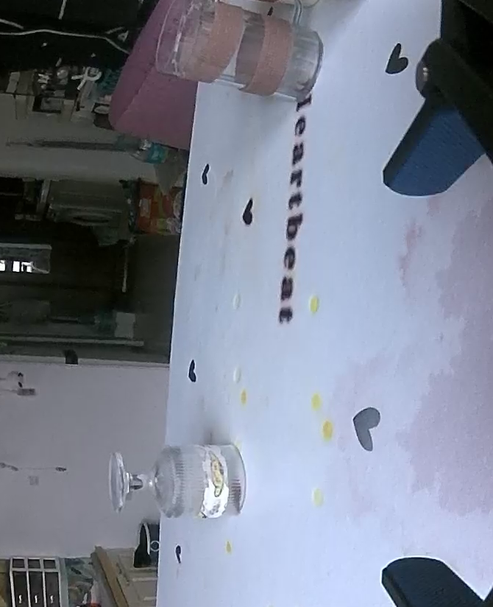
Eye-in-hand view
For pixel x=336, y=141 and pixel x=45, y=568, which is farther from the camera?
Pixel x=45, y=568

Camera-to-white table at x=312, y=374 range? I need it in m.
0.41 m

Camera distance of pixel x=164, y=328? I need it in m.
3.53 m

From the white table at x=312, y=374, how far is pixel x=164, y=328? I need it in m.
3.18 m

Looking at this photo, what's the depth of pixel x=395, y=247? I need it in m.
0.33 m

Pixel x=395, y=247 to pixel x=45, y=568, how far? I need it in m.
2.97 m

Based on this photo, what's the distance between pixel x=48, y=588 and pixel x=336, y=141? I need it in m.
2.97 m

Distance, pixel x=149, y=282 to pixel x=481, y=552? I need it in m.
3.81 m

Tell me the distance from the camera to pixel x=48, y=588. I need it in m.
2.58 m

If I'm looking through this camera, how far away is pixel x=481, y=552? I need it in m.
0.24 m

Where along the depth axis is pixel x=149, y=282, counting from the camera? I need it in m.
3.94 m

